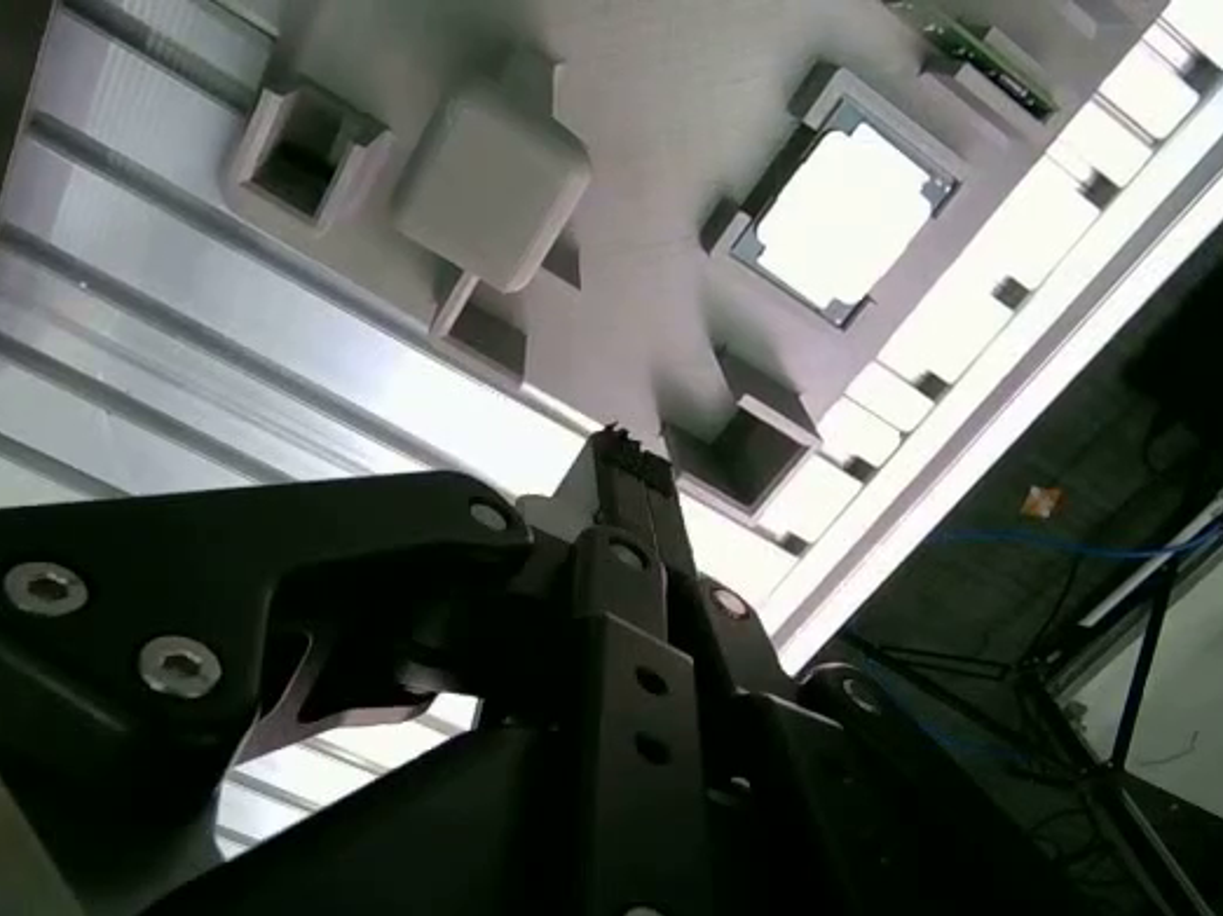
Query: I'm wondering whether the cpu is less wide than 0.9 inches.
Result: No.
